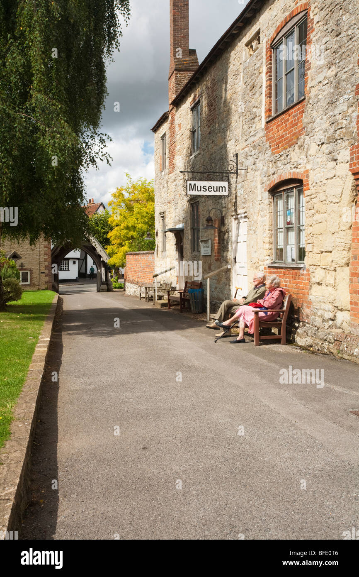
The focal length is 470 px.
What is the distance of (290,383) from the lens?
6348 mm

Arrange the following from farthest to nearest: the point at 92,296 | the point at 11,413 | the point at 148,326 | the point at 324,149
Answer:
the point at 92,296
the point at 148,326
the point at 324,149
the point at 11,413

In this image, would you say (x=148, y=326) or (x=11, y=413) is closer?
(x=11, y=413)

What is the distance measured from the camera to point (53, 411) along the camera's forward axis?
525cm

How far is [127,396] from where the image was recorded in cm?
577

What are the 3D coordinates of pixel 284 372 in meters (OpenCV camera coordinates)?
(1.55, 1.24, 6.91)

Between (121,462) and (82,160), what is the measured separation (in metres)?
11.4

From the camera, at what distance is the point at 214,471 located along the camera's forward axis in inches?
143

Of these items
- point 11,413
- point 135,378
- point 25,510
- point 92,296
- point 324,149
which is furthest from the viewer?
point 92,296

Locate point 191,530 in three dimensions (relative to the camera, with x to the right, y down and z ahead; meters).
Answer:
(0.07, 1.46, 2.84)

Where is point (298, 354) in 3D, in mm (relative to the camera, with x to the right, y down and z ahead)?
(2126, 1176, 8375)

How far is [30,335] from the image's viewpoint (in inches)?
373

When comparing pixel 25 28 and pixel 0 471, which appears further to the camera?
pixel 25 28

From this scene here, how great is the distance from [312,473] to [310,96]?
7.48 meters

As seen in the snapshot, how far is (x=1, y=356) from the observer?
7191mm

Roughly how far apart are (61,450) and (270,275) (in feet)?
24.2

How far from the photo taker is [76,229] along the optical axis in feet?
46.4

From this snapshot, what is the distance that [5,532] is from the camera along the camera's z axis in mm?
2523

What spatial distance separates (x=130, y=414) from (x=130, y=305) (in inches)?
630

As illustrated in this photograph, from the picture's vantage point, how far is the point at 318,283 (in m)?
8.82

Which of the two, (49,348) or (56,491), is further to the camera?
(49,348)

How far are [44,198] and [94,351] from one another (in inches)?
204

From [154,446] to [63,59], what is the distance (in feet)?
36.1
